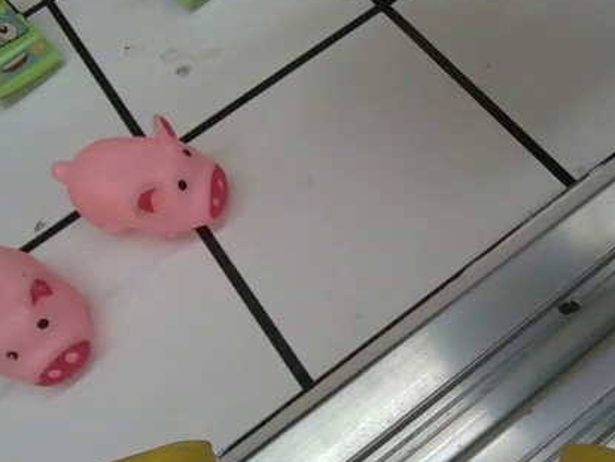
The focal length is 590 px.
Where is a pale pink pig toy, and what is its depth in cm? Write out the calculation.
Position in the image: (17, 319)
Edges: (8, 377), (20, 253)
Span in pixels = √((20 - 8)² + (377 - 253)²) = 125 px
Physical span ≈ 3.7 cm
Depth = focal length × physical span / span in pixels = 590 × 3.7 / 125 = 17.5 cm
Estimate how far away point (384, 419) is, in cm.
15.6
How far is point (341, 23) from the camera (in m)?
0.217
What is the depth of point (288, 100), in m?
0.207
